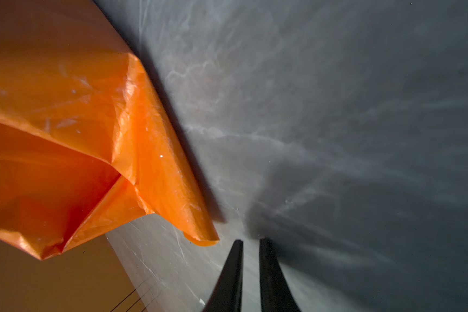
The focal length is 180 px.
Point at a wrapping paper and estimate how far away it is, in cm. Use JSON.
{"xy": [80, 179], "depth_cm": 13.3}
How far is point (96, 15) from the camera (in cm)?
10.4
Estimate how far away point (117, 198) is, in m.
0.148
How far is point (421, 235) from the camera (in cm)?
5.0
